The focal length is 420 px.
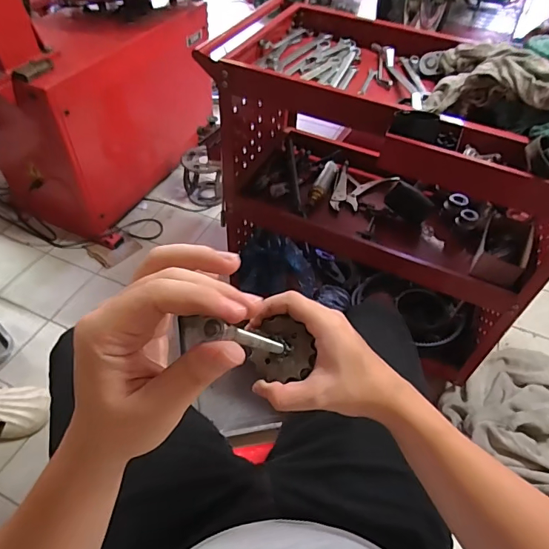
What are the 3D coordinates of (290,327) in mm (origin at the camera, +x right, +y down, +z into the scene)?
(13, 43, 343)

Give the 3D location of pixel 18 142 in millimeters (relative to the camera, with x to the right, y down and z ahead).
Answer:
(-758, -389, 1249)

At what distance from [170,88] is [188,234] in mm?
501

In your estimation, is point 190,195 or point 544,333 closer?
point 544,333

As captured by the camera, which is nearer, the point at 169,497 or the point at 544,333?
the point at 169,497

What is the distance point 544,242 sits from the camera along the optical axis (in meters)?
0.847

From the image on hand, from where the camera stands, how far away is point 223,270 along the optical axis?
0.732 feet

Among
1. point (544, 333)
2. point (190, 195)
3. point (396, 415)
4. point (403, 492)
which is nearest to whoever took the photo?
point (396, 415)

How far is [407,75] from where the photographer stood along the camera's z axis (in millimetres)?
824

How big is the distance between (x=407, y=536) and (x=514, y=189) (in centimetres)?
72.3

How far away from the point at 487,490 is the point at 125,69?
4.660 ft

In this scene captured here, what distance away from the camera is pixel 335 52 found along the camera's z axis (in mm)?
860

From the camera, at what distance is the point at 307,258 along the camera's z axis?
1152 millimetres

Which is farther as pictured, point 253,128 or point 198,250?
point 253,128

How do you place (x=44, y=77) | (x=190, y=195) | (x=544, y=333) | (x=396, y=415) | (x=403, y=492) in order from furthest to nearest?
(x=190, y=195) → (x=544, y=333) → (x=44, y=77) → (x=403, y=492) → (x=396, y=415)

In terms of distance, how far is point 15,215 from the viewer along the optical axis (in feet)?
4.604

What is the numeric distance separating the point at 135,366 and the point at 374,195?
36.97 inches

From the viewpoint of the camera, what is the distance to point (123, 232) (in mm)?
1394

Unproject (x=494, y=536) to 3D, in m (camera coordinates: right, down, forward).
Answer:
(0.167, 0.200, 0.317)

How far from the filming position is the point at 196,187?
1.546m

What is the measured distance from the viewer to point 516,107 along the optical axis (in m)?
0.644

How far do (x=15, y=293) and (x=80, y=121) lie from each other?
0.596m

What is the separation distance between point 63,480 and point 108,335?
10.4 centimetres
